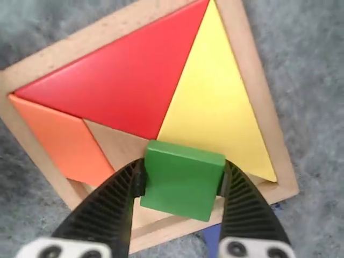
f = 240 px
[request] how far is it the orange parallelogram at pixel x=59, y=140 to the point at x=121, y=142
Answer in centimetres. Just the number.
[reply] 3.2
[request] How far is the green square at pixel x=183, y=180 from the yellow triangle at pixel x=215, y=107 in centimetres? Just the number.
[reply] 3.9
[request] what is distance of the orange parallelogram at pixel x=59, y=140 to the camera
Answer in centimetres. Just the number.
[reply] 12.5
